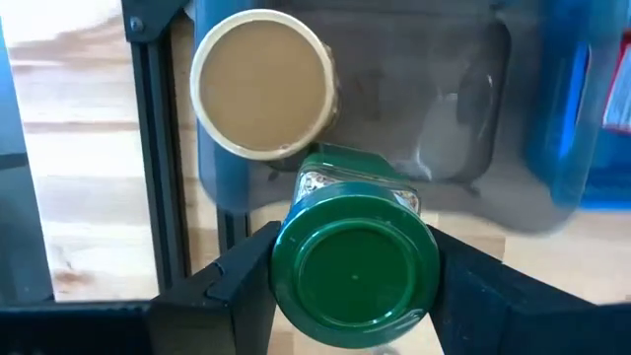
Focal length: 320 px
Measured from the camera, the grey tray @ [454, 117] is 234 mm away.
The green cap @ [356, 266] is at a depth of 80 mm.
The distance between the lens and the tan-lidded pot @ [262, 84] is 131 mm.
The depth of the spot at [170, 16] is 225 mm.
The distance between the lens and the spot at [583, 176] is 175 mm.
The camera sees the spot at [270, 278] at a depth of 84 mm.
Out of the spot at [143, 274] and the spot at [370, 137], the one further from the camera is the spot at [143, 274].
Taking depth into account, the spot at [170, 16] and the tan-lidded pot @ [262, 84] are 147 mm apart.
